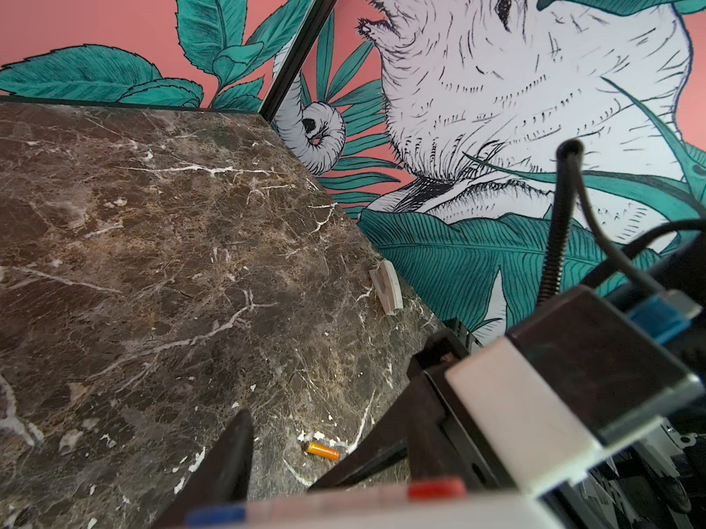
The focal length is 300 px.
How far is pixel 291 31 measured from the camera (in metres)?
0.668

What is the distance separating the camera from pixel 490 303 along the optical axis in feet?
2.476

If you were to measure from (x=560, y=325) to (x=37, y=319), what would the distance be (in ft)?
1.234

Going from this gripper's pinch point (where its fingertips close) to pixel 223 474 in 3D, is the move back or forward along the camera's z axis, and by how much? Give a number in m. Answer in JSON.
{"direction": "back", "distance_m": 0.017}

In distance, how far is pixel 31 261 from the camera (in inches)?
10.41

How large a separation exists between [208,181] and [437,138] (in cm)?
48.9

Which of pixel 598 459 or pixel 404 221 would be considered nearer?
pixel 598 459

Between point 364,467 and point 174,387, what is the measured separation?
0.791 ft

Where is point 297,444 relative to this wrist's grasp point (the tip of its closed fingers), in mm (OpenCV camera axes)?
(-57, 146, 250)

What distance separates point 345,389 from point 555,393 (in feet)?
1.281

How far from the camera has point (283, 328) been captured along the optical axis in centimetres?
42.1

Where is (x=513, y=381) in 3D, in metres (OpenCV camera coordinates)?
(0.041, 0.028, 0.081)

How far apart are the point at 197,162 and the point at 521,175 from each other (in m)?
0.633

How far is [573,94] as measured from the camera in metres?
0.563

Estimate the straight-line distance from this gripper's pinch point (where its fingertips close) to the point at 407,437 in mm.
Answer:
60

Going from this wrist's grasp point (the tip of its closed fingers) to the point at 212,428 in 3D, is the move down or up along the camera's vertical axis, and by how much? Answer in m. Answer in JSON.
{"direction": "down", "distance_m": 0.107}

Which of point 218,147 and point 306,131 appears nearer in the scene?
point 218,147

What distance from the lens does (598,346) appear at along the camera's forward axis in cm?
7.7

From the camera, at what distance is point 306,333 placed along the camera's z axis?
44.5 cm

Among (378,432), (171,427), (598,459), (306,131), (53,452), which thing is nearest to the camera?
(598,459)

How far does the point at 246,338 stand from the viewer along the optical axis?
375mm

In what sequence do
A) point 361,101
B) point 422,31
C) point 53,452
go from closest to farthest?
point 53,452 < point 422,31 < point 361,101

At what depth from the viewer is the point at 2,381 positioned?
0.701ft

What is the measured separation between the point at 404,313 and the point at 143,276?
0.487m

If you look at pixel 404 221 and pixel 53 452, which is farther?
pixel 404 221

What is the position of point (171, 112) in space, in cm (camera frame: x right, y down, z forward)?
(-33.7, -26.5, 51.8)

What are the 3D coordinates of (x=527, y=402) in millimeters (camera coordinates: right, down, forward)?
(43, 32, 78)
